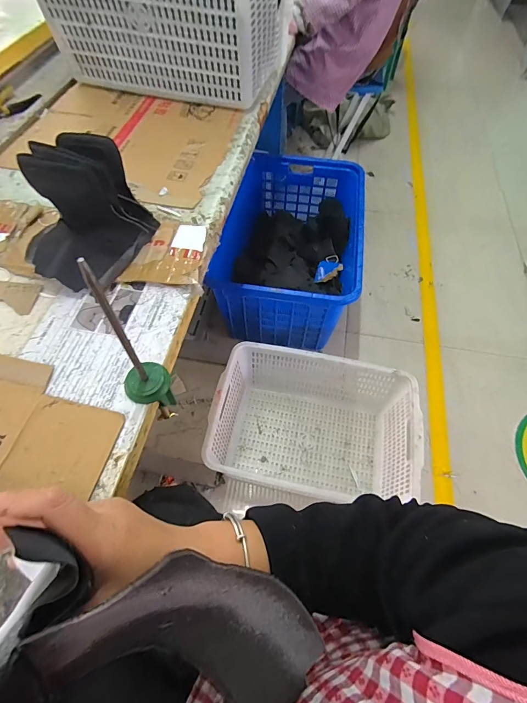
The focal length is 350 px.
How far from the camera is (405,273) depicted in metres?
1.621

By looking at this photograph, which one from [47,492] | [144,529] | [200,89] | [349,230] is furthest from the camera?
[349,230]

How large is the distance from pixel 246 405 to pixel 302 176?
3.295ft

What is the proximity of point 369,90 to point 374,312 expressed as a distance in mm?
977

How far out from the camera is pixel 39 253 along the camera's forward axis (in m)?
0.576

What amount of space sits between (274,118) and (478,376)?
1.336 meters

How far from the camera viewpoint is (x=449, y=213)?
70.51 inches

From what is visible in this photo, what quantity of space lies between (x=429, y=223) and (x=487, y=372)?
2.854 feet

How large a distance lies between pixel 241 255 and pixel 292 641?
1.404 meters

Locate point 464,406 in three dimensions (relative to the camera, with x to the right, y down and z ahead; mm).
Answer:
(709, 193, 1249)

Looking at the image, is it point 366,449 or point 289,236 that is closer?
point 366,449

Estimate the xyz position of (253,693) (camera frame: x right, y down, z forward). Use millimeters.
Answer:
(-6, 226, 233)

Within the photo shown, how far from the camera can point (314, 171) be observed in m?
1.494

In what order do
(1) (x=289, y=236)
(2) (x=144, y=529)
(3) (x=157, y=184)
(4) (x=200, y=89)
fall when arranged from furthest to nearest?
(1) (x=289, y=236)
(4) (x=200, y=89)
(3) (x=157, y=184)
(2) (x=144, y=529)

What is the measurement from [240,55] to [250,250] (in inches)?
29.49

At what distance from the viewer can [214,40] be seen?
79.9 cm

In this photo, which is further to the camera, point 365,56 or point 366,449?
point 365,56

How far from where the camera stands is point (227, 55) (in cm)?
82.1

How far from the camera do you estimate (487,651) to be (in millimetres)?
164

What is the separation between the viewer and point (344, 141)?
176.0 cm

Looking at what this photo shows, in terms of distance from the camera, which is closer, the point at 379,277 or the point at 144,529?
the point at 144,529

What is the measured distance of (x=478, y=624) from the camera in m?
0.172

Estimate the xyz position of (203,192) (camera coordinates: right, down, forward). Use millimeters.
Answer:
(-126, -332, 739)
